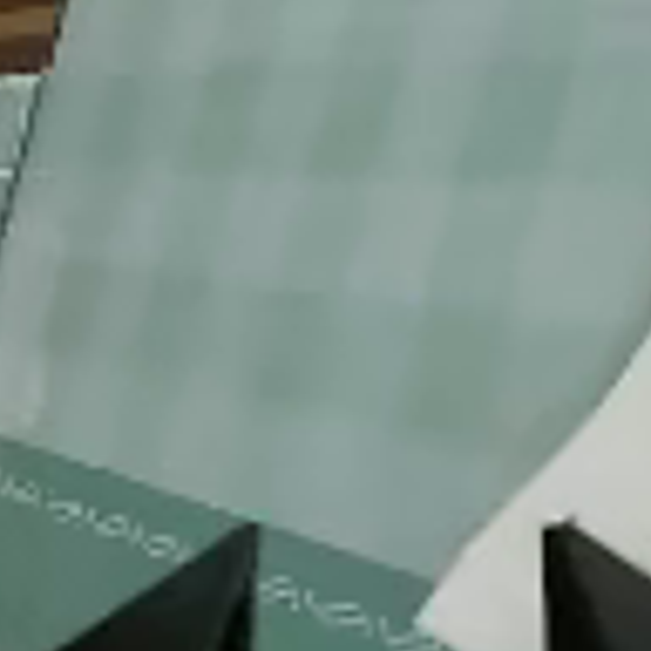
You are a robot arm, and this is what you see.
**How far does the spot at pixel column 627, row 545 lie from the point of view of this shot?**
38.6 centimetres

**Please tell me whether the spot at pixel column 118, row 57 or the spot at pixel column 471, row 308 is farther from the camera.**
the spot at pixel column 118, row 57

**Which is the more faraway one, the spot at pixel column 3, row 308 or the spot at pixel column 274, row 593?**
the spot at pixel column 3, row 308

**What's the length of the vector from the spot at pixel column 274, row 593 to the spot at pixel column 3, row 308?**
25.5 centimetres

